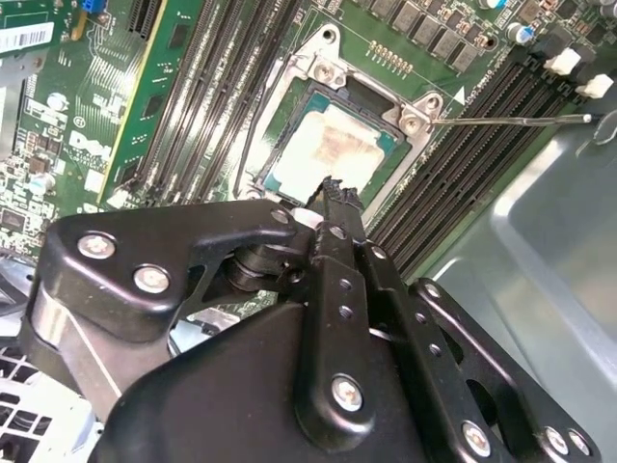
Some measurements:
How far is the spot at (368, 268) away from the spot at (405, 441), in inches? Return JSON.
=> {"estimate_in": 2.2}
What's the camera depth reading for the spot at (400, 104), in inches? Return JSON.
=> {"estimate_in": 6.8}
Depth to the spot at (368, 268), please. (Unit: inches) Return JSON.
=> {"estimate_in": 4.6}
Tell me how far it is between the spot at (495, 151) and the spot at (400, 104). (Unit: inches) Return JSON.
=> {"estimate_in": 2.2}
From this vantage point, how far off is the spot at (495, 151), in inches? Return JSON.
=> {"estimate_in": 7.4}
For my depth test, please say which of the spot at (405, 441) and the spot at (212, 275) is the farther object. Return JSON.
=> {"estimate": "spot at (212, 275)"}
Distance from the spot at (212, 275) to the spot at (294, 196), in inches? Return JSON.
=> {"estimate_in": 3.9}
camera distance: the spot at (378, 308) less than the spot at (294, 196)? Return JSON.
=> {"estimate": true}
